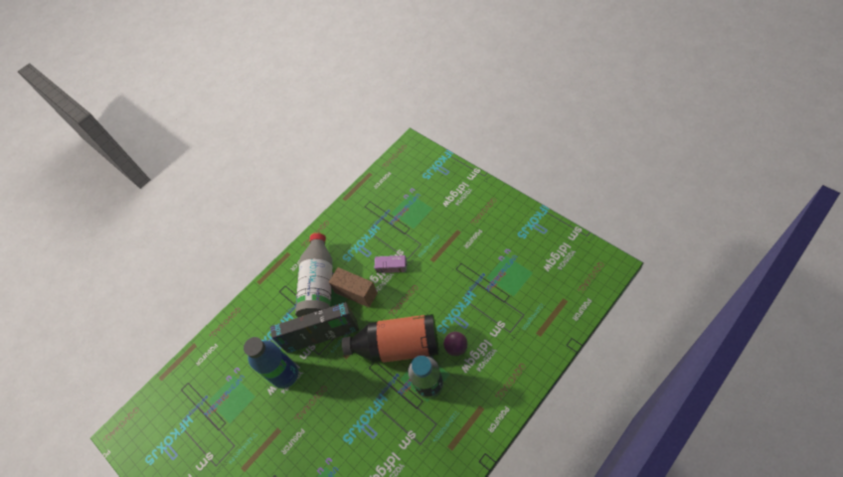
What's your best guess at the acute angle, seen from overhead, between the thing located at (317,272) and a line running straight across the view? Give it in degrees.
88
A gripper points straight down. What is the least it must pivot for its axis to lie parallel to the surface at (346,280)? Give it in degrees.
90
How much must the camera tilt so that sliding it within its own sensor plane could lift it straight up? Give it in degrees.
59
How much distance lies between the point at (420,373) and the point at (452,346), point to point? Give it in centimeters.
10.1
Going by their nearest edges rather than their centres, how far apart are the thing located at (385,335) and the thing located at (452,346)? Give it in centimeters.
1.0
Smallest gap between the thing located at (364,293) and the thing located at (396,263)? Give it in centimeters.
3.4
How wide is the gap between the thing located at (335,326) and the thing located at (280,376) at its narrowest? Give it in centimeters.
1.2
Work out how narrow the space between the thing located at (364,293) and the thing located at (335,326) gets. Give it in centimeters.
2.9
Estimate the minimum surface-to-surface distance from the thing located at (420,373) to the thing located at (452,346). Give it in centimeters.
3.3
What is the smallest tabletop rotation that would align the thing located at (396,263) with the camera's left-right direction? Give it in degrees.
1
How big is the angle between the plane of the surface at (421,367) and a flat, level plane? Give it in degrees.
1
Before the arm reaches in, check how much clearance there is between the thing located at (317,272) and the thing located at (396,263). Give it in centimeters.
7.9
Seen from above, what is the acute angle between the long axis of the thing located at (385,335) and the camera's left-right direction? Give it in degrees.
5
